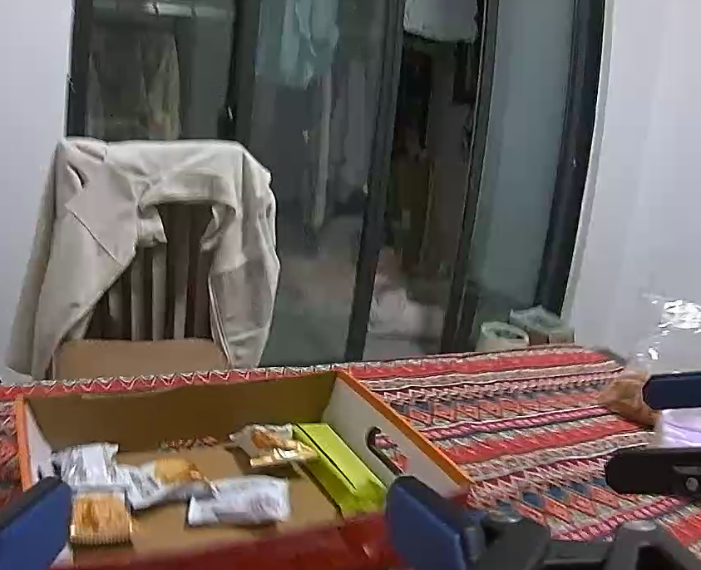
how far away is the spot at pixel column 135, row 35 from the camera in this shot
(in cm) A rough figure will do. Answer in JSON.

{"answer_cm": 190}

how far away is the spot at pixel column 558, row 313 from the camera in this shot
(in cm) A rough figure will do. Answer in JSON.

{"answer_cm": 296}

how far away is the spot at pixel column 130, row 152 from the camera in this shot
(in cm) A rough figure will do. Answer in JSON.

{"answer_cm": 123}

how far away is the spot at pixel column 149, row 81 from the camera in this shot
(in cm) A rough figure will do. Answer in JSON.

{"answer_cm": 197}

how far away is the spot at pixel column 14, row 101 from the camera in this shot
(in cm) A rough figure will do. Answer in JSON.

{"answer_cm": 156}

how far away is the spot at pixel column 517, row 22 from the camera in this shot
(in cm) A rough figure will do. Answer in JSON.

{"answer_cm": 245}

